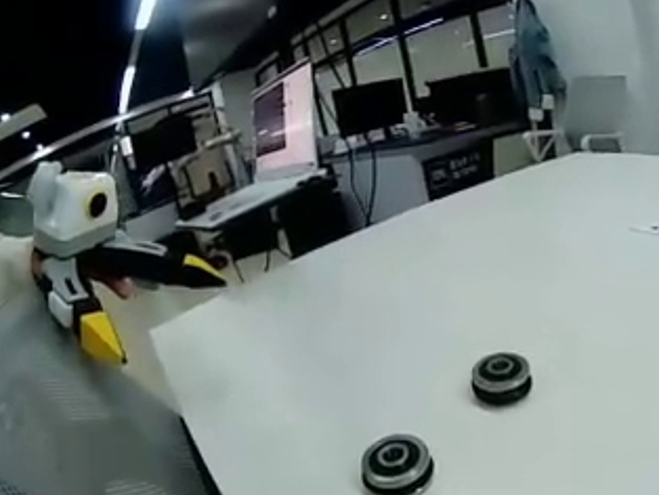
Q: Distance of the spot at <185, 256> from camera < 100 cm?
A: Yes.
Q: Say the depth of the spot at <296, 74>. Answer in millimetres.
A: 892 mm.
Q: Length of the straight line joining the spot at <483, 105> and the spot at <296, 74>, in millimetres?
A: 1984 mm.
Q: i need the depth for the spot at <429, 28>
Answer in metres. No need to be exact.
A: 4.01 m.
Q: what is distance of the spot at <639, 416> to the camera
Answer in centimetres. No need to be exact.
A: 21 cm.
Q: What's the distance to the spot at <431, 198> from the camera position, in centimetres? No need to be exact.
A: 235 cm.
